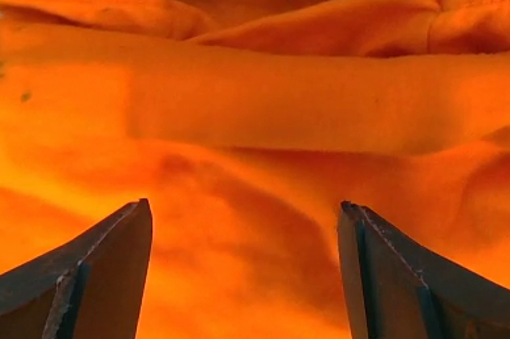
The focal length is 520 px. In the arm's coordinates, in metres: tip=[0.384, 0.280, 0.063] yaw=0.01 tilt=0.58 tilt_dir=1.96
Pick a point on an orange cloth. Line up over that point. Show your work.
Orange cloth: at (467, 78)
Going straight down, the gripper lands at: (255, 194)
Offset right in the picture ≈ 0.055 m
Offset up in the picture ≈ 0.042 m
Picture right, in the arm's axes = (cos(yaw), sin(yaw)) = (cos(0.01), sin(0.01)) = (1.000, 0.010)
Picture up, in the arm's axes = (-sin(yaw), cos(yaw)) = (-0.010, 1.000)
Move = offset right × picture right + offset up × picture up = 0.055 × (1.000, 0.010) + 0.042 × (-0.010, 1.000) = (0.055, 0.043) m
Goal = tip + move = (0.384, 0.280) + (0.055, 0.043) = (0.439, 0.323) m
Distance to move = √(0.055² + 0.043²) = 0.070 m
Lined up before the move (within 0.02 m)? 0.070 ≥ 0.02, so no
